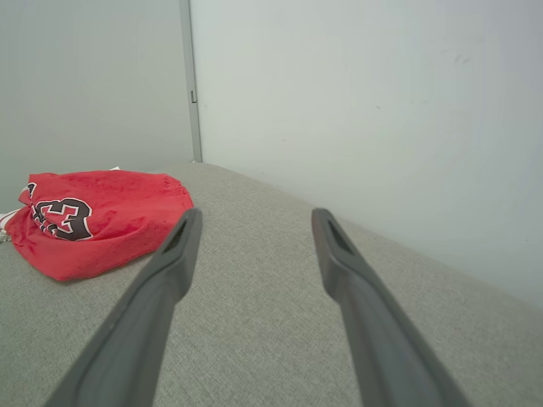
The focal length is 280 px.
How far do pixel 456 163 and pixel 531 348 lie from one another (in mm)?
294

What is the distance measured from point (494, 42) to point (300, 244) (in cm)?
40.2

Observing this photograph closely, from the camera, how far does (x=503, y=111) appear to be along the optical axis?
0.416 metres

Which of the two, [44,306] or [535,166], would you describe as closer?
[44,306]

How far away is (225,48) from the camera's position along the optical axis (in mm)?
709

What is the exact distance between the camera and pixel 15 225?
35.1 cm

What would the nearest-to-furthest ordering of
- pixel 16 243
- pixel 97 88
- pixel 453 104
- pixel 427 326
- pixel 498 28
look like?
pixel 427 326 < pixel 16 243 < pixel 498 28 < pixel 453 104 < pixel 97 88

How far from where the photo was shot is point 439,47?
1.440 feet

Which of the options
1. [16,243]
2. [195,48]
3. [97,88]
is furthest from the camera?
[195,48]

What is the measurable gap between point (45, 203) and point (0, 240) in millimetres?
90

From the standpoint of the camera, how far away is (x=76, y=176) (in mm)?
404

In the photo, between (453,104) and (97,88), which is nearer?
(453,104)

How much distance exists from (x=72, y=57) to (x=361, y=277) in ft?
2.469

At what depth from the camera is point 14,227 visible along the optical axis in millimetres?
348

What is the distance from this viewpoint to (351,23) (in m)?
0.506

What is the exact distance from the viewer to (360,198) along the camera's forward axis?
613 millimetres

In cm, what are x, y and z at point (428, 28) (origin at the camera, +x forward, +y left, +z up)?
(43.8, -24.8, 27.8)

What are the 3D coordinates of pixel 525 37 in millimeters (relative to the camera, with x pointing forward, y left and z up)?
(374, -347, 227)

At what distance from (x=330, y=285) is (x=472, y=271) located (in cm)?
56.2

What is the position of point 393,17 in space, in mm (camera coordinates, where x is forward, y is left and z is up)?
(463, -205, 313)

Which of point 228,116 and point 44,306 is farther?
point 228,116

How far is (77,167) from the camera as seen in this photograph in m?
0.649

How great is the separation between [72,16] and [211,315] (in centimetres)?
67.6
